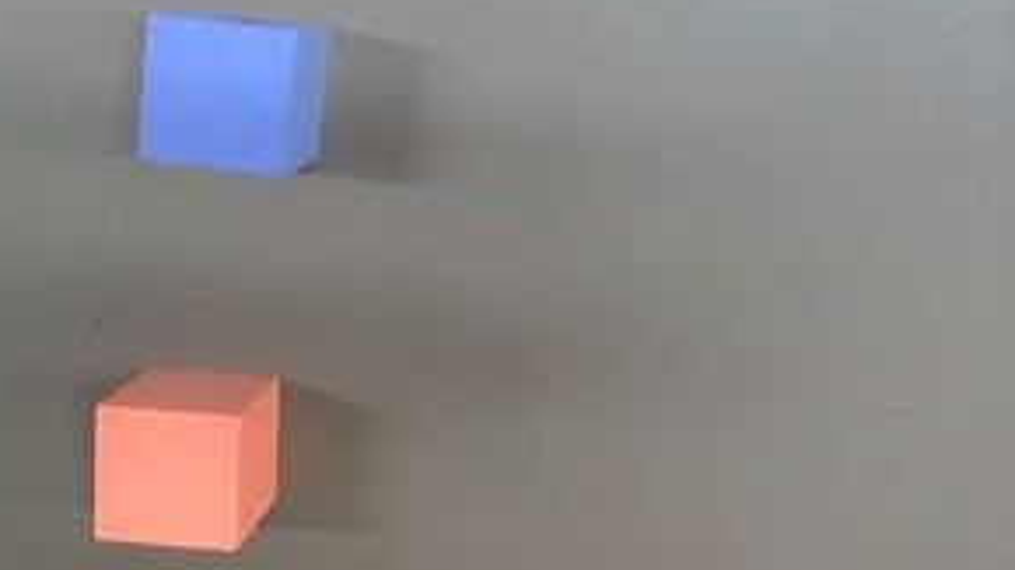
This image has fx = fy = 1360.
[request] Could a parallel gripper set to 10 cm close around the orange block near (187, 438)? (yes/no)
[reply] yes
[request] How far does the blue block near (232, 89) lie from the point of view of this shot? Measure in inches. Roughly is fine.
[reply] 21 in
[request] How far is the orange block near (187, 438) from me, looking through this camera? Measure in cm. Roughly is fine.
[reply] 57 cm
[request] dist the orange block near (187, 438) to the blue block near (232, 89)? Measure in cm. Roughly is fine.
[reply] 15 cm
